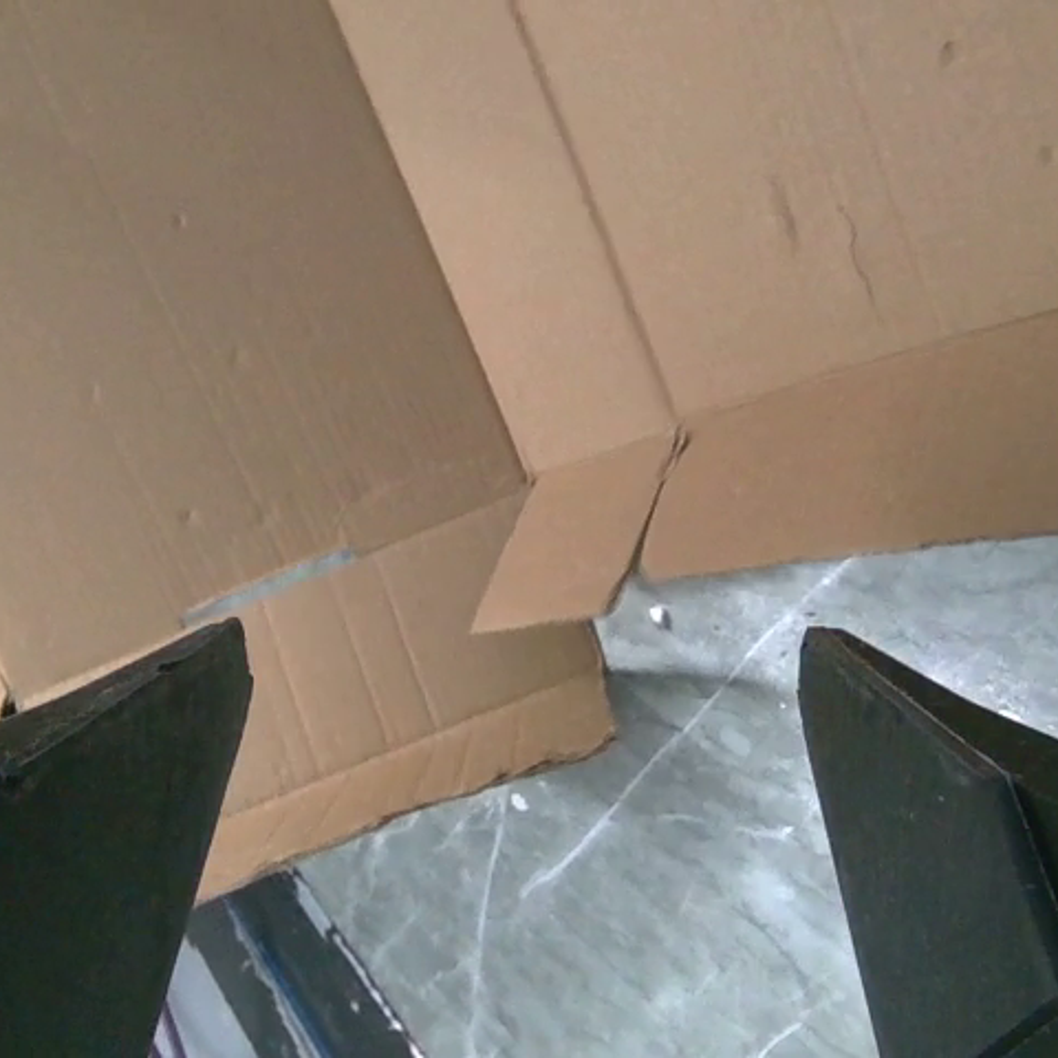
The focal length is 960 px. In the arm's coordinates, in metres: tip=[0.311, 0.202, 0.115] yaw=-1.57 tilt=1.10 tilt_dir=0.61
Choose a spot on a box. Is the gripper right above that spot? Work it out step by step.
Box: at (353, 318)
Going straight down, the gripper lands at: (886, 589)
Gap right in the image ≈ -0.139 m
Gap up in the image ≈ 0.073 m
Image right, in the arm's axes = (cos(yaw), sin(yaw)) = (cos(-1.57), sin(-1.57)) = (0.001, -1.000)
Image up, in the arm's axes = (-sin(yaw), cos(yaw)) = (1.000, 0.001)
Move = gap right × image right + gap up × image up = -0.139 × (0.001, -1.000) + 0.073 × (1.000, 0.001) = (0.073, 0.139) m
Target = tip + move = (0.311, 0.202) + (0.073, 0.139) = (0.384, 0.341) m
Length of the move = √(0.073² + 0.139²) = 0.157 m
Lined up (within 0.02 m)? 0.157 ≥ 0.02, so no
